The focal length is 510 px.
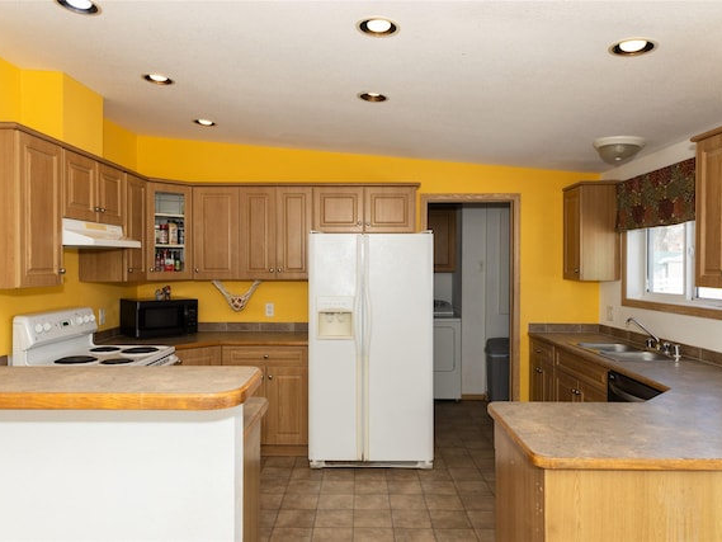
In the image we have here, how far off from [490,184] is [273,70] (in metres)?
2.49

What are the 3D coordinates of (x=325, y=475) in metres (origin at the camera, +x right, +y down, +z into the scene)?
(-0.25, 1.44, 3.60)

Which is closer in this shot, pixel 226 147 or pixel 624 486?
pixel 624 486

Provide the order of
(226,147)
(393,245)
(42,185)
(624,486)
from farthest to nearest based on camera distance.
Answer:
(226,147)
(393,245)
(42,185)
(624,486)

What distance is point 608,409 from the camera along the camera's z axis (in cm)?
204

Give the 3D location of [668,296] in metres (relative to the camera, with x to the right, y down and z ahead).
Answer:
(2.13, 0.18, 3.60)

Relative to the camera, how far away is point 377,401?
3673 millimetres

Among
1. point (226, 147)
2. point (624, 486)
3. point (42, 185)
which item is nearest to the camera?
point (624, 486)

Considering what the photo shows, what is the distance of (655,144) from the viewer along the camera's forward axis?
11.2 feet

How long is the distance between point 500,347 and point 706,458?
12.8 ft

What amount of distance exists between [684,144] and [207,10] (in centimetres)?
298

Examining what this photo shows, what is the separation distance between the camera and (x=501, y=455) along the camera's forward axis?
2048mm

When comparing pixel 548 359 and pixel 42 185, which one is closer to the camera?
pixel 42 185

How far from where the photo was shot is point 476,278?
5.61 m

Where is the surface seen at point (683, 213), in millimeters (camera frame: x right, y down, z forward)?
(2008, -356, 3235)

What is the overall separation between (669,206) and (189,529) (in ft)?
10.9

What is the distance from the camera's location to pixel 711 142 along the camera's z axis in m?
2.52

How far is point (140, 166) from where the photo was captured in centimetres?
430

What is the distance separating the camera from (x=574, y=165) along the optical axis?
4253mm

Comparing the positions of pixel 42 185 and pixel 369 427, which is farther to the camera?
pixel 369 427

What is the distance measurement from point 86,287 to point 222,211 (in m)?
1.15

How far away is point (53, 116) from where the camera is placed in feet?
9.15

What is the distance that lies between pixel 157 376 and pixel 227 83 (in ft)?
5.78
